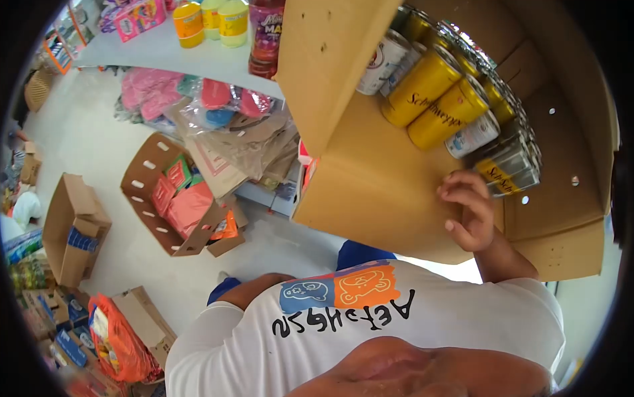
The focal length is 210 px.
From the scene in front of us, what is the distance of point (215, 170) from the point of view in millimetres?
524

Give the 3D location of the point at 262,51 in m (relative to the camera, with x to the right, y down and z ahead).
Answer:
(-0.069, -0.190, 0.209)

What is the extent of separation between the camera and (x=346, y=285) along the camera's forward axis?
9.79 inches

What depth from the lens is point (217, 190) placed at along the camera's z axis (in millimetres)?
523

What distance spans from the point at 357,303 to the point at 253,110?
0.472 meters

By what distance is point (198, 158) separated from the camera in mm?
520

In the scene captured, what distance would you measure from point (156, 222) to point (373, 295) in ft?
2.634

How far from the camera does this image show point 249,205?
0.958m

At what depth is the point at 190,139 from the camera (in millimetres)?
505

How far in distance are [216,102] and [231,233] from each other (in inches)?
20.56

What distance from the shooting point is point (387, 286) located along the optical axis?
22.7cm

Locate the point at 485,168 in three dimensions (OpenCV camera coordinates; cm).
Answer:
(28.2, -4.9, 25.4)

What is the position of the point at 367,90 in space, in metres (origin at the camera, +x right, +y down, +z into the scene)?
(0.074, -0.157, 0.264)

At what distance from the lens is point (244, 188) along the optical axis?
2.931 feet

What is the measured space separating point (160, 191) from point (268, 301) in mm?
765

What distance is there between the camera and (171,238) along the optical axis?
615 mm

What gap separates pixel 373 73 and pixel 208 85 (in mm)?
418
